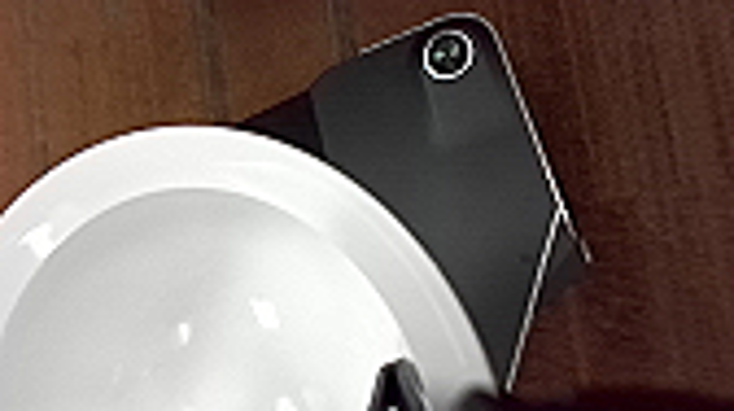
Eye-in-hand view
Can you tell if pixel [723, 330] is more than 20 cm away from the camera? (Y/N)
Y
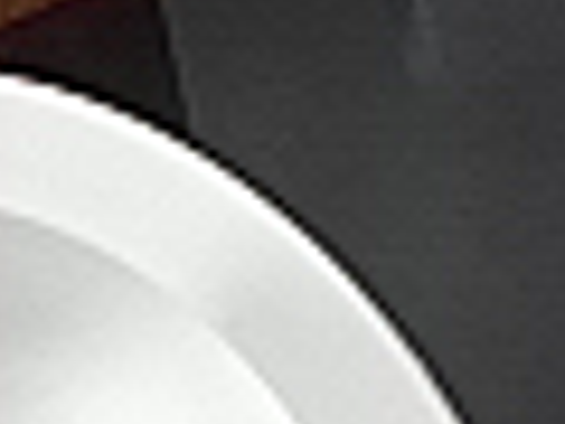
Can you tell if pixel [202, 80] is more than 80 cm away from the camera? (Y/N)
N
